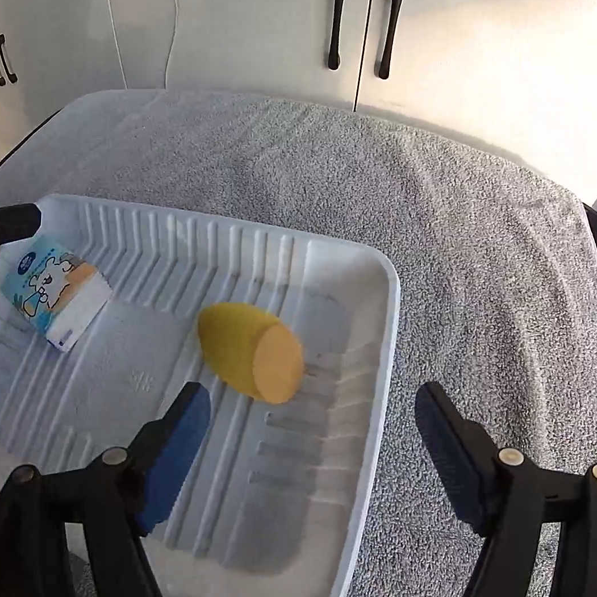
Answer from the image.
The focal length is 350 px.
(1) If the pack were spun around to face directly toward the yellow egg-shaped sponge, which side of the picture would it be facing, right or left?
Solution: Right
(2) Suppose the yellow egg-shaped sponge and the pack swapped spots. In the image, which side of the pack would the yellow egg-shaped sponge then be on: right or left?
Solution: Left
